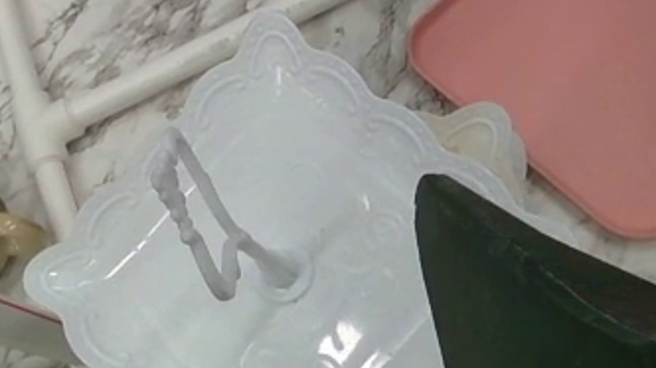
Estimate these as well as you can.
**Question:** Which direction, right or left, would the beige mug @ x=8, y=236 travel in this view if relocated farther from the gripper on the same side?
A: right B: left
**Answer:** B: left

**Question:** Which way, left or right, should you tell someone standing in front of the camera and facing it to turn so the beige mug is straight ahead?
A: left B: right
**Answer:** B: right

